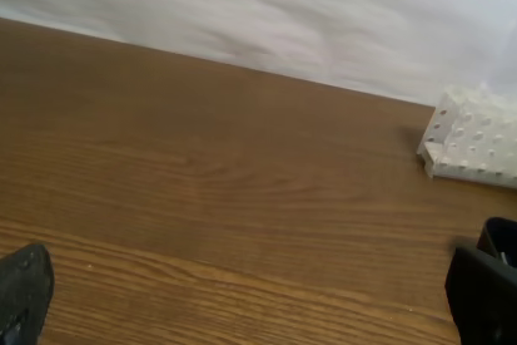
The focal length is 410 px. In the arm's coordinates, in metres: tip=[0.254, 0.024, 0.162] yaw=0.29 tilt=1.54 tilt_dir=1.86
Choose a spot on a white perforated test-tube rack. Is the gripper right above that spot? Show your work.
White perforated test-tube rack: at (507, 142)
Spot straight below the gripper: below the picture
Error right in the picture ≈ 0.286 m
Error up in the picture ≈ 0.326 m
Picture right, in the arm's axes = (cos(yaw), sin(yaw)) = (cos(0.29), sin(0.29)) = (0.958, 0.286)
Picture up, in the arm's axes = (-sin(yaw), cos(yaw)) = (-0.286, 0.958)
Move = error right · picture right + error up · picture up = 0.286 · (0.958, 0.286) + 0.326 · (-0.286, 0.958) = (0.181, 0.394) m
Target = tip + move = (0.254, 0.024) + (0.181, 0.394) = (0.435, 0.418) m
Distance to move = √(0.181² + 0.394²) = 0.434 m
Lined up (within 0.02 m)? 0.434 ≥ 0.02, so no
